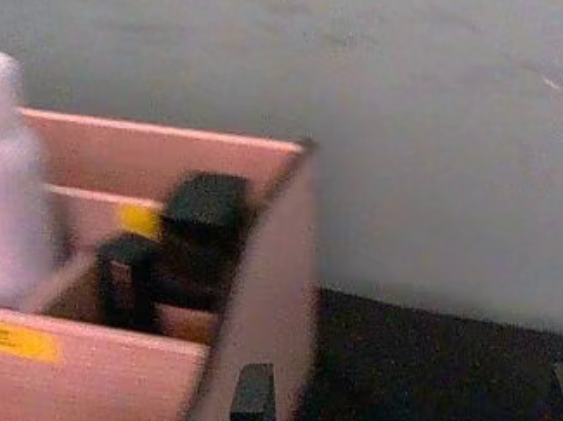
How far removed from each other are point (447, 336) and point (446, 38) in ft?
0.572

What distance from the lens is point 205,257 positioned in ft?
0.841

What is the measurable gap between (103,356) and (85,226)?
7.5 centimetres

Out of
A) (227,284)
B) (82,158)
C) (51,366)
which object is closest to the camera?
(227,284)

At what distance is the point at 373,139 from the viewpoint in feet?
1.331

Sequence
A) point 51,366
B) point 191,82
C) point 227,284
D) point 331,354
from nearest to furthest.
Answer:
point 227,284 < point 51,366 < point 331,354 < point 191,82

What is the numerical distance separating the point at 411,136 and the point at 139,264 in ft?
0.626

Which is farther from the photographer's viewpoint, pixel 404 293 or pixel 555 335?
pixel 404 293

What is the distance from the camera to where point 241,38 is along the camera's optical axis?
1.319 ft

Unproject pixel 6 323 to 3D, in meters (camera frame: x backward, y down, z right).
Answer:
(-0.271, 0.041, -0.100)

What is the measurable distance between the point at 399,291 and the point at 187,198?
231mm

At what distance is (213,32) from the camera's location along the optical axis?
0.406m

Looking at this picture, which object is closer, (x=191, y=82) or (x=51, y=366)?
(x=51, y=366)

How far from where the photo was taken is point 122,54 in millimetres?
434

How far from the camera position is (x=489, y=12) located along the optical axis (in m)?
0.348

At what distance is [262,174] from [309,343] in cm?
10.0

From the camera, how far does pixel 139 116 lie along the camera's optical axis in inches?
17.78

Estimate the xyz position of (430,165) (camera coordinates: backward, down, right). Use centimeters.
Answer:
(-40.2, -2.7, 9.0)

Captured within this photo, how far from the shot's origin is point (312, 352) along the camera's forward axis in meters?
0.387

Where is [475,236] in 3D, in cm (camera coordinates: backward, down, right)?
(-41.5, 1.6, 12.1)

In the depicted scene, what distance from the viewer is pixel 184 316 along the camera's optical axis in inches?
10.70
